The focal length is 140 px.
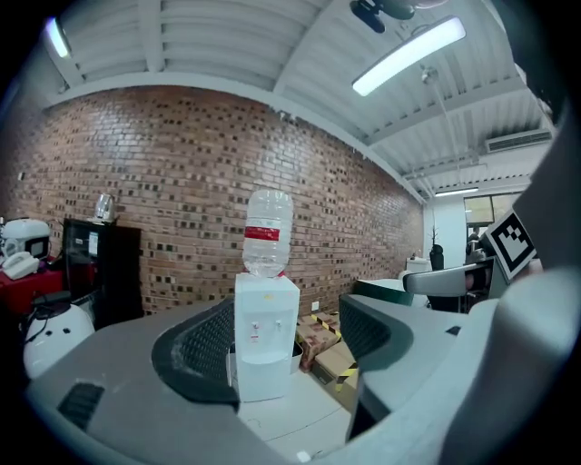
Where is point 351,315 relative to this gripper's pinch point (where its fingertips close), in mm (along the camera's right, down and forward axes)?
(31, -1, -37)

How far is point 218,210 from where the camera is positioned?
0.955 metres

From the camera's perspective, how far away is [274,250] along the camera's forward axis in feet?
2.086

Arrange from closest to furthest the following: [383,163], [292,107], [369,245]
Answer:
[292,107]
[369,245]
[383,163]

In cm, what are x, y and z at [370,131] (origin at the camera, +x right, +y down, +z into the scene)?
(134.9, -166.3, 175.2)

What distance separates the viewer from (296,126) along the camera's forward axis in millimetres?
1271

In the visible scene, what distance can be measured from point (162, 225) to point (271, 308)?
93.0cm

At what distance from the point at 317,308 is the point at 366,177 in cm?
189.6

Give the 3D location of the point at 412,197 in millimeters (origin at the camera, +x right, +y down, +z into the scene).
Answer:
(3320, -930, 2880)

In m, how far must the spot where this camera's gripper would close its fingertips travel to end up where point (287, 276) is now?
1.156

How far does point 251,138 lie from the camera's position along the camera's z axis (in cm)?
105.6

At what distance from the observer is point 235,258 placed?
3.324ft

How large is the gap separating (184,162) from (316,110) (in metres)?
1.822

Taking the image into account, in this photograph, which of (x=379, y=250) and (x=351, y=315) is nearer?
(x=351, y=315)

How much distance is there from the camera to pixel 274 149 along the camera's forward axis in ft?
3.803

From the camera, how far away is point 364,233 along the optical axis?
5.682 feet

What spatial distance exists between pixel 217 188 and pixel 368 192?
1918 millimetres

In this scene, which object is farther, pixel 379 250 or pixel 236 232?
pixel 379 250

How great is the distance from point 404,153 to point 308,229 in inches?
108.13

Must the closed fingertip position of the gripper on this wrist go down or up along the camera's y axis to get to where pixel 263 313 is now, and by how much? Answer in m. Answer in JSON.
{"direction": "down", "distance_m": 0.319}

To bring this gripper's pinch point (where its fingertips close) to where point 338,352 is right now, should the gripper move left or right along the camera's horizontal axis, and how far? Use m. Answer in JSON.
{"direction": "right", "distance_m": 0.367}

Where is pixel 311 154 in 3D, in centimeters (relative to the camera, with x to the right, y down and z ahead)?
(24.7, -83.4, 135.0)

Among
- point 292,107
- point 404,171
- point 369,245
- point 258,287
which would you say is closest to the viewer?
point 258,287

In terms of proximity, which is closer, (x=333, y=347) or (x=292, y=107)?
(x=333, y=347)

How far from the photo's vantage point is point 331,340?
2.937ft

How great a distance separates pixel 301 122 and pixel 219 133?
92.3cm

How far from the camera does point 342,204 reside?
1.538 meters
